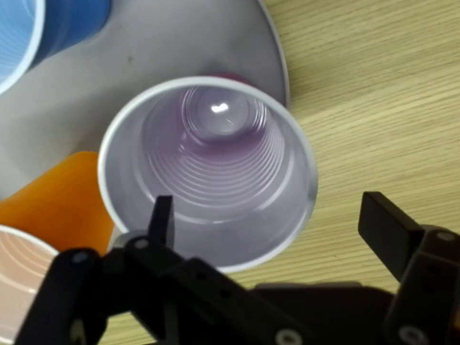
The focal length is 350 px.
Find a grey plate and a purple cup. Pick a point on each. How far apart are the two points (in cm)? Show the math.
Grey plate: at (160, 43), depth ~ 24.0 cm
Purple cup: at (208, 173), depth ~ 23.7 cm
Offset in the image plane ~ 9.5 cm
Depth offset = 24.0 - 23.7 = 0.3 cm
Total distance = sqrt(offset in the image plane**2 + depth offset**2) = sqrt(9.5**2 + 0.3**2) = 9.5 cm
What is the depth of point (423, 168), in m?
0.263
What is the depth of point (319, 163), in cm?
27.0
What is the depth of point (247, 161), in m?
0.237
